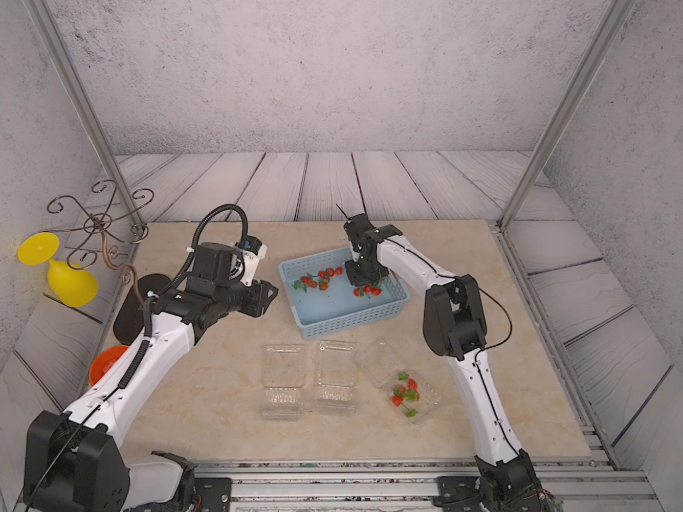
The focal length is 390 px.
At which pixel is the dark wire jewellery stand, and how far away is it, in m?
(101, 220), 0.802 m
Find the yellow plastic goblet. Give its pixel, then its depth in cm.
(72, 282), 79.3 cm
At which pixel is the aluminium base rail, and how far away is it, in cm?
(262, 489), 76.4 cm
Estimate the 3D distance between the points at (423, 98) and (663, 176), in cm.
50.5
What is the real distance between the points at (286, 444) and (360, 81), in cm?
84.6
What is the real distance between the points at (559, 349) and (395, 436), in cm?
52.0
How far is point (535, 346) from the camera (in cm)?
96.2
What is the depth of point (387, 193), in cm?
119.4
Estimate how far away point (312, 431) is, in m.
0.832
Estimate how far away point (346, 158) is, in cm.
110.1
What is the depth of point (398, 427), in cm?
83.5
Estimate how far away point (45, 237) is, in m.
0.761
